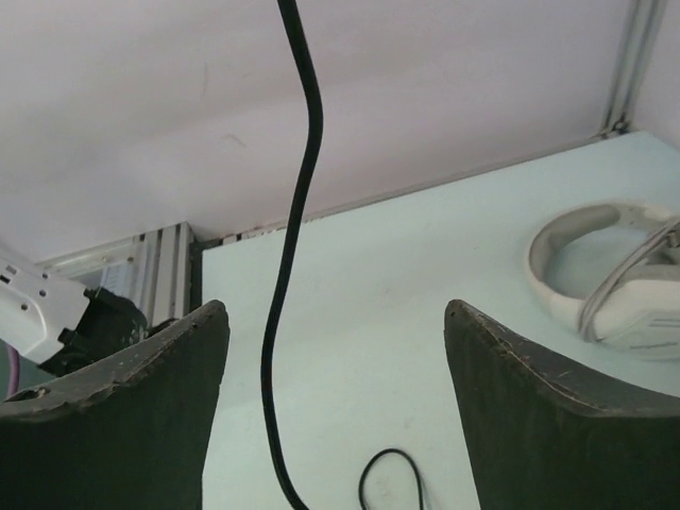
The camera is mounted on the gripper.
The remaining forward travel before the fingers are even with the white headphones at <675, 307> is one hundred twenty-six millimetres.
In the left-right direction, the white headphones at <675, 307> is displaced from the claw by two hundred eighty-five millimetres to the right.
